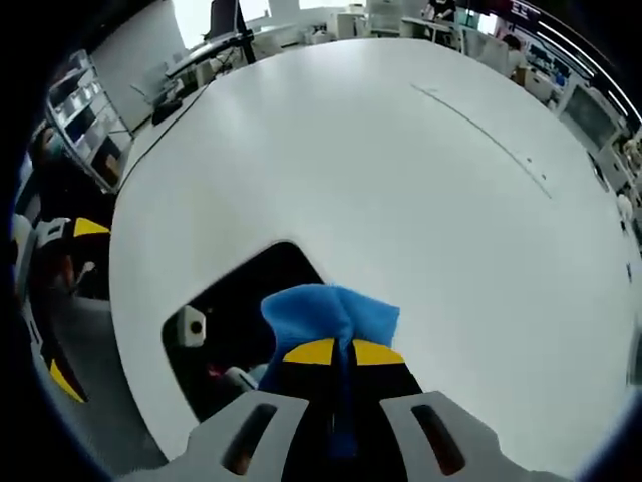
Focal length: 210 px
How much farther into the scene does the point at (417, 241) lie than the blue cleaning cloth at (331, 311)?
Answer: 4 centimetres
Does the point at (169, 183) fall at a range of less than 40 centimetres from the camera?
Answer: Yes
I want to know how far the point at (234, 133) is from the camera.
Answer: 25 centimetres
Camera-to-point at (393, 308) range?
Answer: 12 centimetres
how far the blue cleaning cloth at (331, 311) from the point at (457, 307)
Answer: 10 centimetres
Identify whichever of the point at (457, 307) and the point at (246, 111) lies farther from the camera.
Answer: The point at (246, 111)
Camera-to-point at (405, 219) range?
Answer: 17 centimetres
